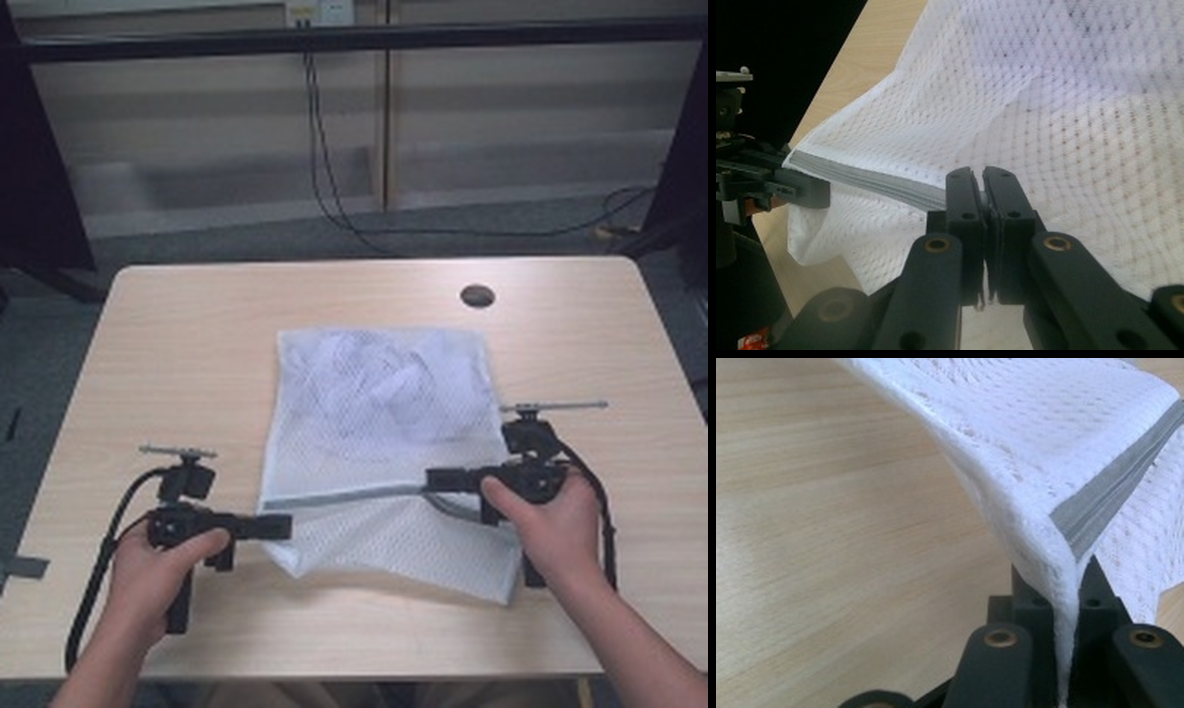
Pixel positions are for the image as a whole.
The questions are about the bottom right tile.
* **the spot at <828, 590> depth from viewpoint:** 13 cm
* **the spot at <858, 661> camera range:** 13 cm
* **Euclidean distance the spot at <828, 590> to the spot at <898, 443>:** 7 cm
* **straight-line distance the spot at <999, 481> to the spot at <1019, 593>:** 3 cm
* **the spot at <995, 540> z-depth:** 18 cm
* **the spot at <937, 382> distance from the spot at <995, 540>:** 7 cm
